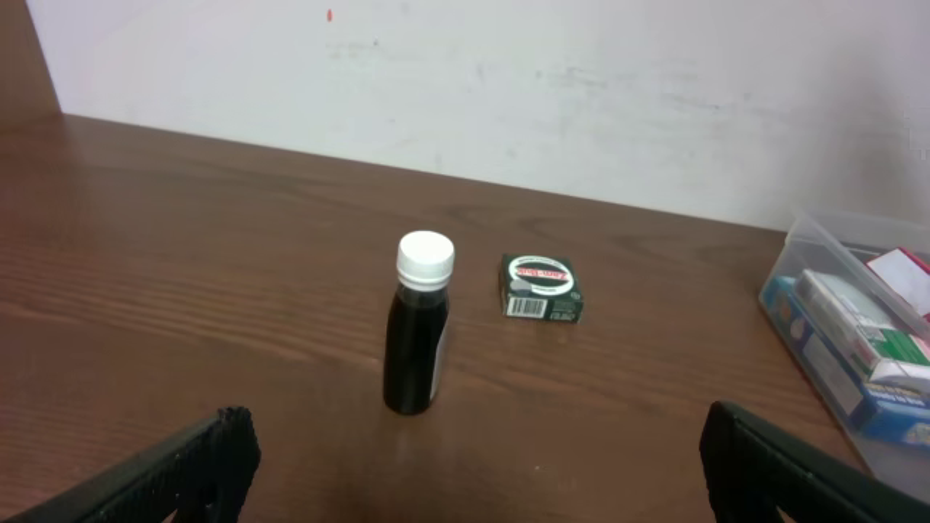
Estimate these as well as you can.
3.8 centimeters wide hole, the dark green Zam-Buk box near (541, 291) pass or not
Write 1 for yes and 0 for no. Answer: 0
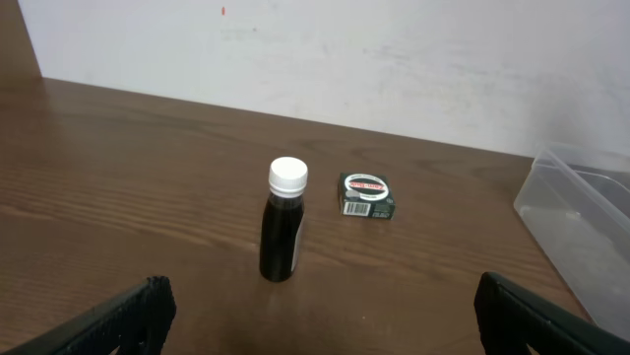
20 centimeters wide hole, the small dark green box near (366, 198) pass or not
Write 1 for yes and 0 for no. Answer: 1
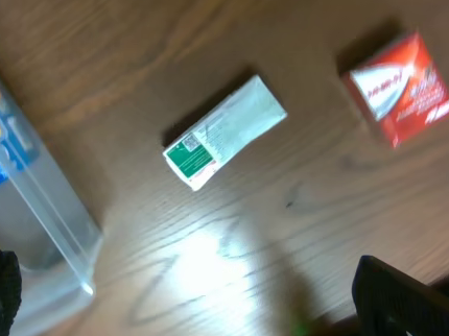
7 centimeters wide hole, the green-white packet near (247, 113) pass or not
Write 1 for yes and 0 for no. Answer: 1
